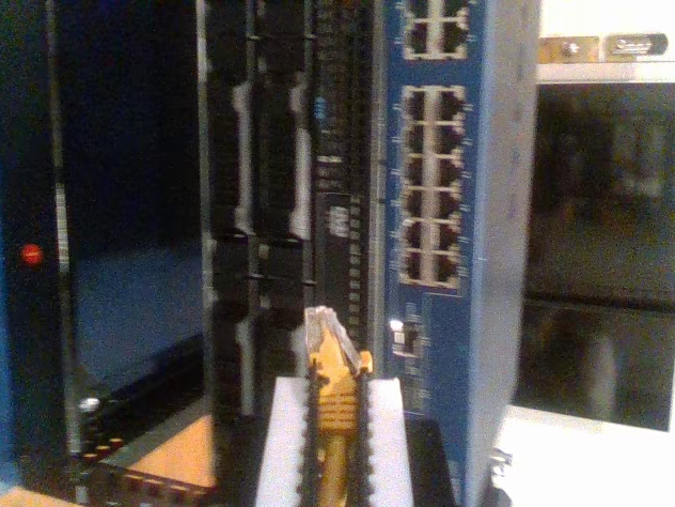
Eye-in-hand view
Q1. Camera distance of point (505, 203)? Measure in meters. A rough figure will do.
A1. 0.37

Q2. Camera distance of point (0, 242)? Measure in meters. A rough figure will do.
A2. 0.36

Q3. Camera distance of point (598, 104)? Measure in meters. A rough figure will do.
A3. 1.98

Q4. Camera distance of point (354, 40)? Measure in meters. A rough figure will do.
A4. 0.28

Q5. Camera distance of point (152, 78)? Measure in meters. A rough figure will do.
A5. 0.45

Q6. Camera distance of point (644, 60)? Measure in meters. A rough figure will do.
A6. 2.35

